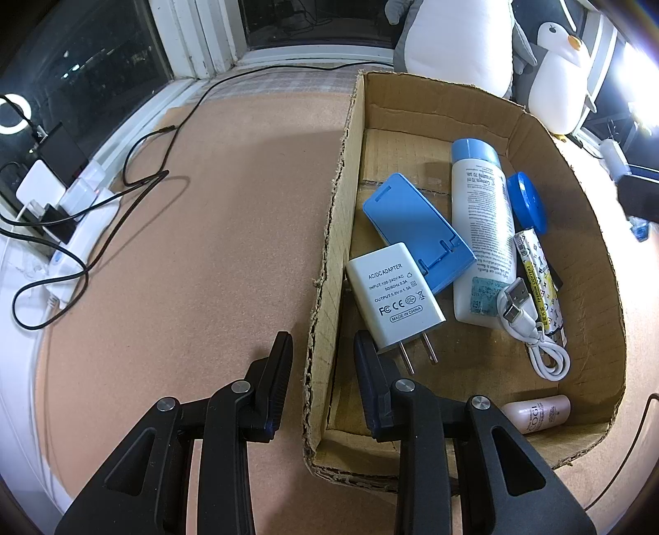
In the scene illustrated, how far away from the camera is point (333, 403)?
115mm

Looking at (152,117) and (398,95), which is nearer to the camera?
(398,95)

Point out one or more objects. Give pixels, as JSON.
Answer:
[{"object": "cardboard box", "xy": [535, 136]}]

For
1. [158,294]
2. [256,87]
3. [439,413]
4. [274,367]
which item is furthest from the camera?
[256,87]

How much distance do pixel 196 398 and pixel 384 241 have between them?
0.147 meters

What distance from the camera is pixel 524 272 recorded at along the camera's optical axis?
0.385 ft

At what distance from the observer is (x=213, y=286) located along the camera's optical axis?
0.152 meters

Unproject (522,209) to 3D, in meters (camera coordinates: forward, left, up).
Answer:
(0.127, -0.129, 0.044)

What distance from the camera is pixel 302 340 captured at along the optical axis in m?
0.135

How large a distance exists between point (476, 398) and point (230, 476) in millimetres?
77

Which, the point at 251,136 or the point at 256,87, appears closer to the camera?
the point at 251,136

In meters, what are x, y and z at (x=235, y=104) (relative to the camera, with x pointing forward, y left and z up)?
(0.253, 0.116, 0.218)

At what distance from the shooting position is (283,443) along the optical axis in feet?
0.369

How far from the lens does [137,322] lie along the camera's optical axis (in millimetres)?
142

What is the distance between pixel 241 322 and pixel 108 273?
0.469ft

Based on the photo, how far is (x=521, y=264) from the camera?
0.119 m

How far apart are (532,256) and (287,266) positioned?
0.150 m

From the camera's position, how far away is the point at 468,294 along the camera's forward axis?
11.4cm
